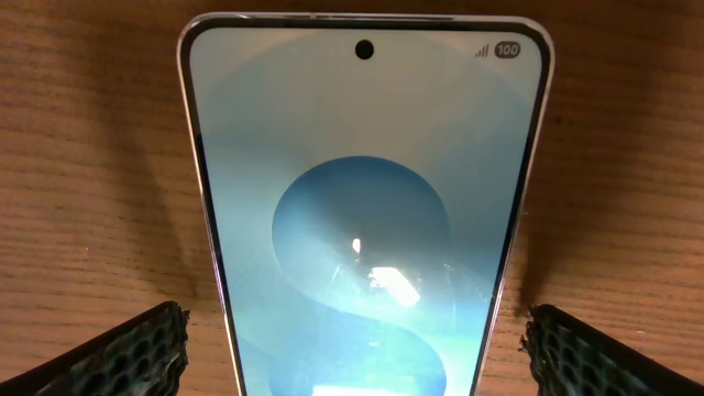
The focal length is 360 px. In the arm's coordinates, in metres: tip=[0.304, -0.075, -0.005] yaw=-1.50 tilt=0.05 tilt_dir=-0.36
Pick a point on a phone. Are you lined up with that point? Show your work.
Phone: at (365, 114)
Where the gripper would land: (351, 325)
Error right in the image ≈ 0.002 m
Error up in the image ≈ 0.055 m
Image right, in the arm's axes = (cos(yaw), sin(yaw)) = (cos(-1.50), sin(-1.50)) = (0.071, -0.997)
Image up, in the arm's axes = (-sin(yaw), cos(yaw)) = (0.997, 0.071)
Move = error right × image right + error up × image up = 0.002 × (0.071, -0.997) + 0.055 × (0.997, 0.071) = (0.055, 0.002) m
New position = tip + move = (0.304, -0.075) + (0.055, 0.002) = (0.359, -0.073) m
Length of the move = √(0.055² + 0.002²) = 0.055 m
Lined up (within 0.02 m)? 0.055 ≥ 0.02, so no
